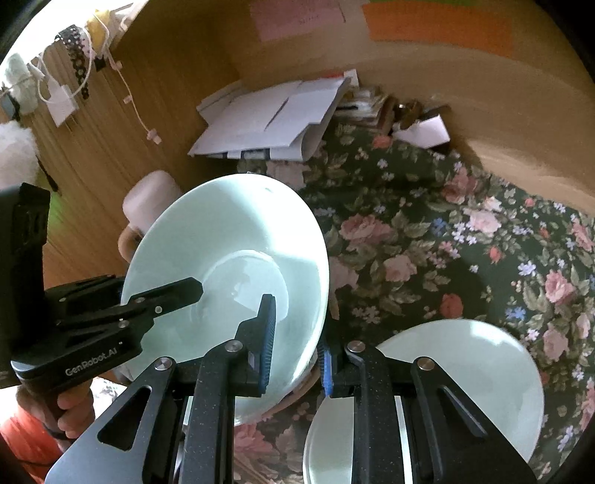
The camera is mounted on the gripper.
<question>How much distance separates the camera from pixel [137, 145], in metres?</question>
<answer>0.244</answer>
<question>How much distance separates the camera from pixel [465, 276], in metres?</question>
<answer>0.181</answer>
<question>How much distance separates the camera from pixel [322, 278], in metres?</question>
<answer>0.090</answer>
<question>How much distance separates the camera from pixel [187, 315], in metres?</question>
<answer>0.156</answer>
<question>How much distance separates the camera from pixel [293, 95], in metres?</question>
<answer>0.238</answer>
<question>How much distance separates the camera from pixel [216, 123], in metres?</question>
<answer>0.306</answer>
